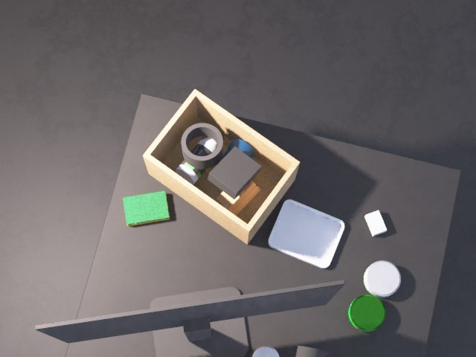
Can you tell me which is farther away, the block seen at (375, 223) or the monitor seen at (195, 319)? the block
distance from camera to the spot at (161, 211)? 2.24 meters
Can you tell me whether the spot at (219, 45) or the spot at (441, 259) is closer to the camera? the spot at (441, 259)
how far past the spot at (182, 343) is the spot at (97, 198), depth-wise 0.97 meters
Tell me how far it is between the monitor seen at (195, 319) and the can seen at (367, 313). 0.46 meters
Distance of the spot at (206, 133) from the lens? 2.20 meters
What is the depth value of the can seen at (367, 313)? 2.17 meters
